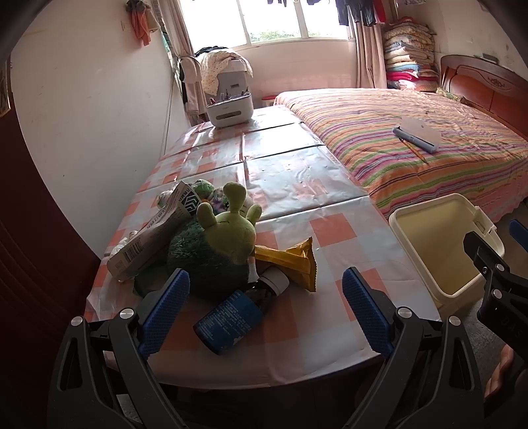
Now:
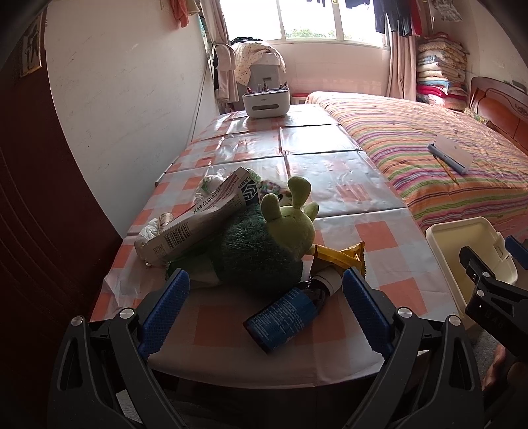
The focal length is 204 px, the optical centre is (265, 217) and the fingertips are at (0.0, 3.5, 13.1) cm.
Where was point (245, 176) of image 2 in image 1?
[184, 189]
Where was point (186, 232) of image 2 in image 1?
[139, 247]
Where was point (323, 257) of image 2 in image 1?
[261, 257]
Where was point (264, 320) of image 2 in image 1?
[208, 322]
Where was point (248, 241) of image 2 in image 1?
[184, 249]
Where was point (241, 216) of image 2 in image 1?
[183, 227]
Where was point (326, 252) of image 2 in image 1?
[264, 253]
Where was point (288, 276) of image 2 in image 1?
[225, 279]
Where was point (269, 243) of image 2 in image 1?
[203, 249]
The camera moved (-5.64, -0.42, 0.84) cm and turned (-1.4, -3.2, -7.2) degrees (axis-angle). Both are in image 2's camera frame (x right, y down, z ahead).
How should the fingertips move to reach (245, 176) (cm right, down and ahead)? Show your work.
Same point in image 1: (184, 189)
Lens distortion: too large to triangulate
Estimated depth ≈ 22.5 cm
Right of the camera = (x - centre x) * depth / focal length = (245 - 265) * 22.5 / 204 = -2.2 cm
Down from the camera = (y - centre y) * depth / focal length = (176 - 217) * 22.5 / 204 = -4.5 cm
Offset = (right, down, depth) - fingertips = (-2.2, -4.5, 22.5) - (0.0, 3.5, 13.1) = (-2.2, -8.0, 9.4) cm
Between the fingers? no
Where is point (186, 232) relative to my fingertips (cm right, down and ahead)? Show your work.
Same point in image 1: (139, 247)
Lens distortion: too large to triangulate
Estimated depth ≈ 20.9 cm
Right of the camera ≈ -8.5 cm
Down from the camera ≈ 1.6 cm
Offset = (right, down, depth) - fingertips = (-8.5, 1.6, 20.9) - (0.0, 3.5, 13.1) = (-8.5, -1.9, 7.8) cm
Between the fingers? no
